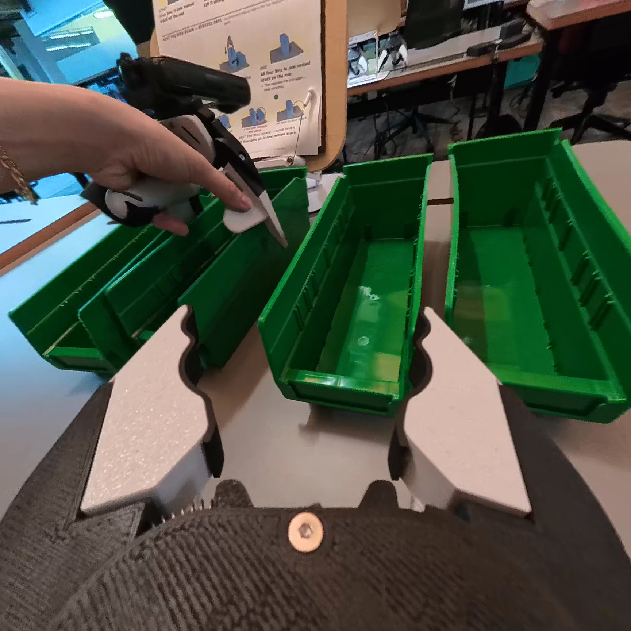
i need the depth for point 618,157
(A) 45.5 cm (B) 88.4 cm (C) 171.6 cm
(A) 45.5 cm
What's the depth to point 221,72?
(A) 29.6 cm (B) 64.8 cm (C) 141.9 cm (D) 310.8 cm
(A) 29.6 cm
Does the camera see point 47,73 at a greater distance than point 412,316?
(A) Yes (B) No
(A) Yes
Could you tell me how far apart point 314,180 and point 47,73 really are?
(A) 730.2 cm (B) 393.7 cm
(A) 730.2 cm
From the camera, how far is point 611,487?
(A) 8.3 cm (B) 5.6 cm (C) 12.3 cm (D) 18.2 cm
(D) 18.2 cm
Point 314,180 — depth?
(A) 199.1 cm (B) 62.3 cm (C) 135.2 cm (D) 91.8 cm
(B) 62.3 cm
